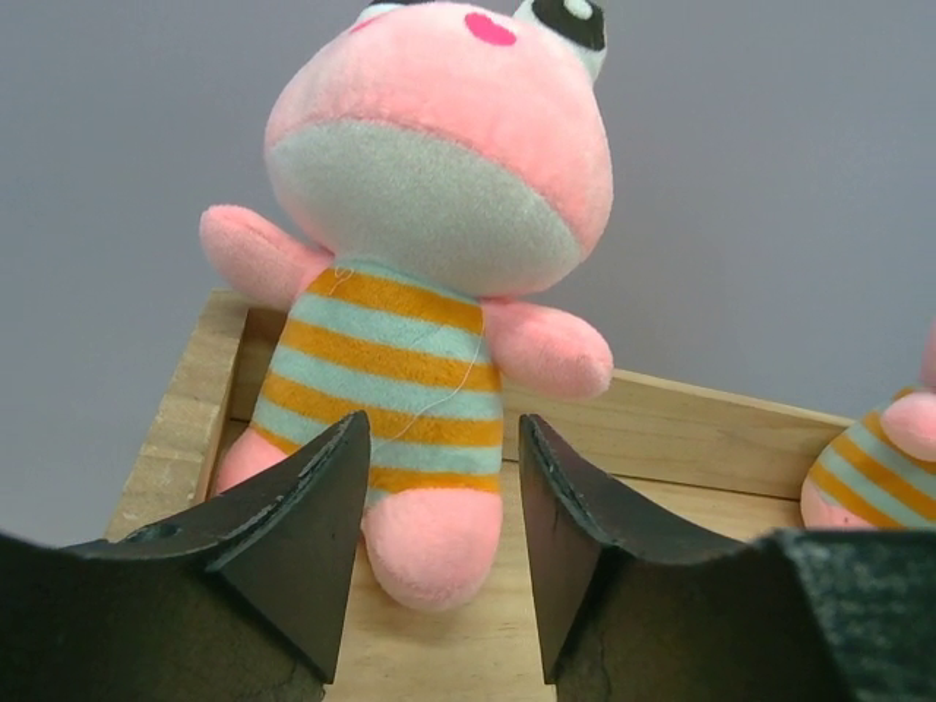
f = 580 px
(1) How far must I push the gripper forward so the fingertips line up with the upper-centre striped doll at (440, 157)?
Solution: About 5.8 cm.
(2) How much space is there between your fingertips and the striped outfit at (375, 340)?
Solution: About 3.7 cm.
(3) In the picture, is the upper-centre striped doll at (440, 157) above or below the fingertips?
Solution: Above.
